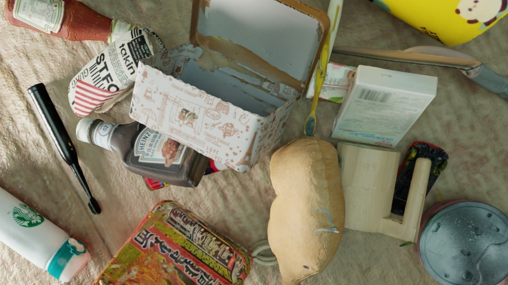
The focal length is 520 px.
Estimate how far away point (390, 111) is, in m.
0.61
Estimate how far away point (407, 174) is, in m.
0.67
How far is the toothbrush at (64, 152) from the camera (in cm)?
77.6
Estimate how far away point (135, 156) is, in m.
0.68
